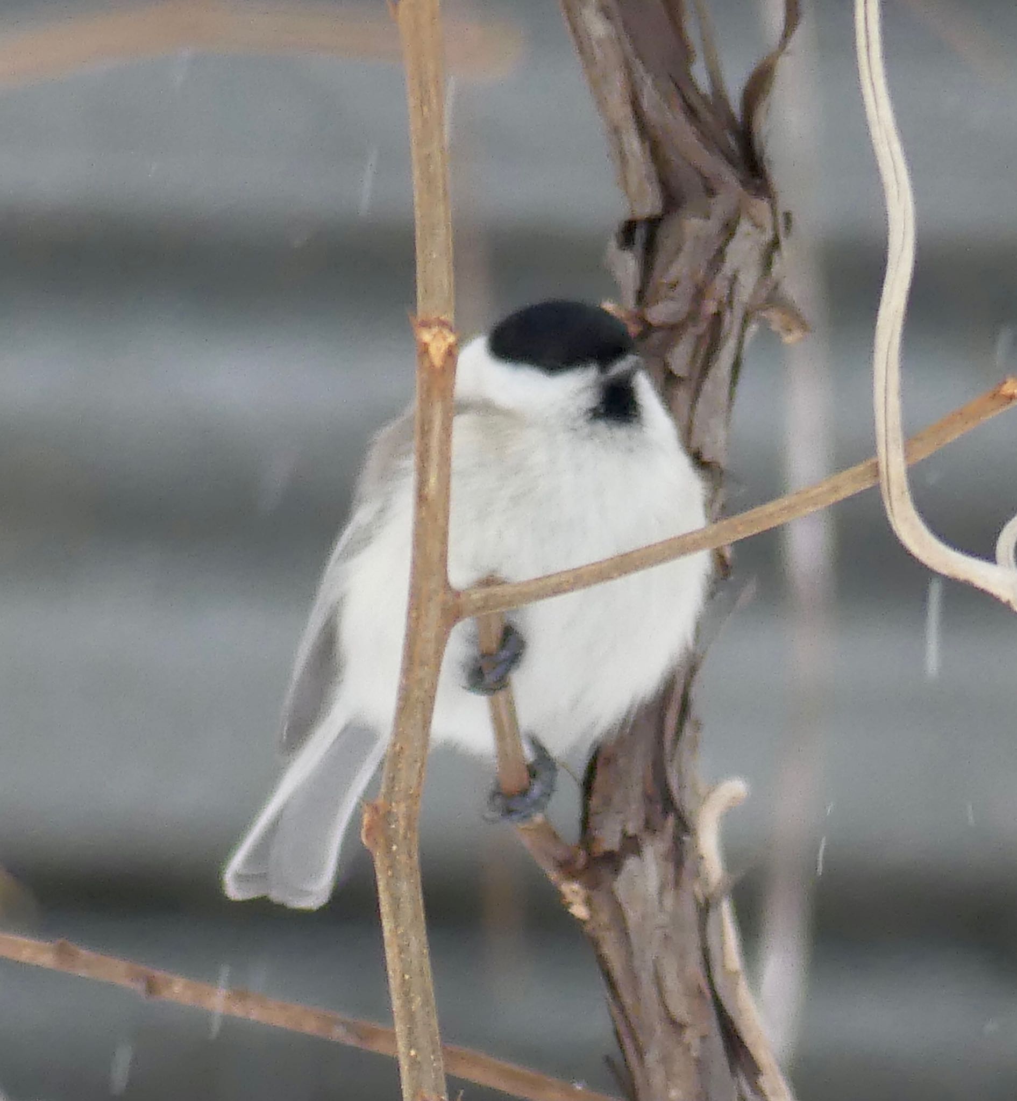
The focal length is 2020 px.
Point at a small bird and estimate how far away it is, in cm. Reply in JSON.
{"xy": [506, 521], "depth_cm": 32.8}
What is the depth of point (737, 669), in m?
0.415
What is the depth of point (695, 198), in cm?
31.2
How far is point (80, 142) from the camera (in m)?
0.410
